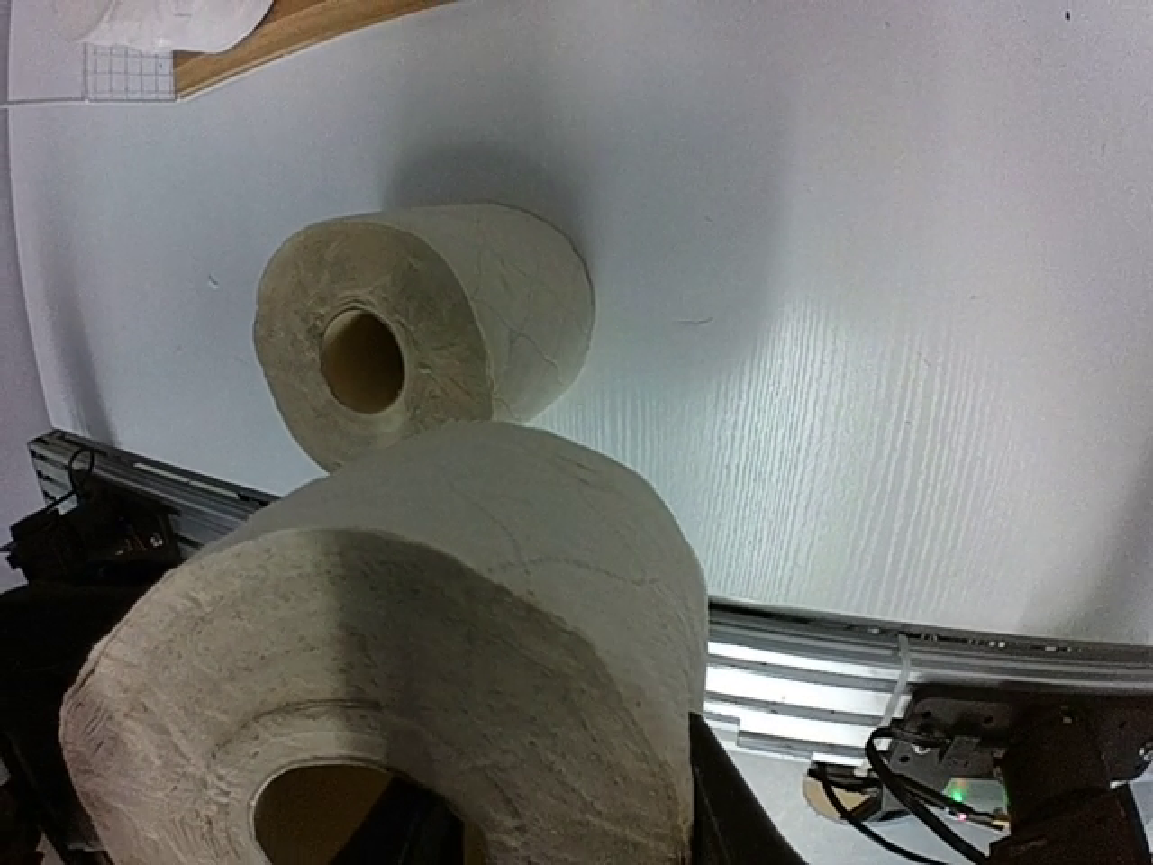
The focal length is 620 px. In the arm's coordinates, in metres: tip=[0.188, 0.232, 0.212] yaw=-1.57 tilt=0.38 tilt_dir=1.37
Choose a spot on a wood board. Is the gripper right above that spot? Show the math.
Wood board: at (294, 26)
Where the gripper would land: (560, 749)
Offset right in the image ≈ -0.239 m
Offset up in the image ≈ 0.195 m
Image right, in the arm's axes = (cos(yaw), sin(yaw)) = (cos(-1.57), sin(-1.57)) = (0.001, -1.000)
Image up, in the arm's axes = (-sin(yaw), cos(yaw)) = (1.000, 0.001)
Move = offset right × image right + offset up × image up = -0.239 × (0.001, -1.000) + 0.195 × (1.000, 0.001) = (0.195, 0.239) m
New position = tip + move = (0.188, 0.232) + (0.195, 0.239) = (0.383, 0.471) m
Distance to move = √(0.195² + 0.239²) = 0.308 m
Lined up (within 0.02 m)? 0.308 ≥ 0.02, so no
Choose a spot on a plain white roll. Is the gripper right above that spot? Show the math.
Plain white roll: at (146, 26)
Where the gripper would land: (560, 749)
Offset right in the image ≈ -0.279 m
Offset up in the image ≈ 0.198 m
Image right, in the arm's axes = (cos(yaw), sin(yaw)) = (cos(-1.57), sin(-1.57)) = (0.001, -1.000)
Image up, in the arm's axes = (-sin(yaw), cos(yaw)) = (1.000, 0.001)
Move = offset right × image right + offset up × image up = -0.279 × (0.001, -1.000) + 0.198 × (1.000, 0.001) = (0.198, 0.279) m
New position = tip + move = (0.188, 0.232) + (0.198, 0.279) = (0.386, 0.511) m
Distance to move = √(0.198² + 0.279²) = 0.342 m
Lined up (within 0.02 m)? 0.342 ≥ 0.02, so no
